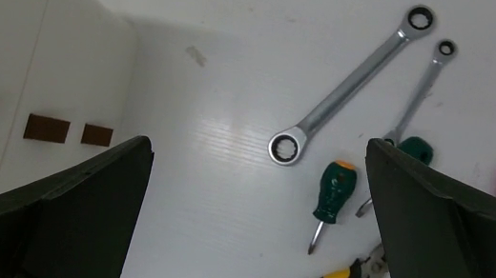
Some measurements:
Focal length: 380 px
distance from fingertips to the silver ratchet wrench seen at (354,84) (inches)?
~10.6 inches.

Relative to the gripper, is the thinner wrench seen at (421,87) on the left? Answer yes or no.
No.

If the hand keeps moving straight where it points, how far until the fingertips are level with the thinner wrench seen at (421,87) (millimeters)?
~180 millimeters.

